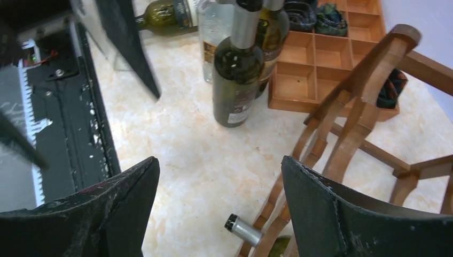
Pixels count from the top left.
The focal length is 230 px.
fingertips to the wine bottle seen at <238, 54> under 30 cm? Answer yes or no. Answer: yes
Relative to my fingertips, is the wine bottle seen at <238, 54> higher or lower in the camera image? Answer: higher
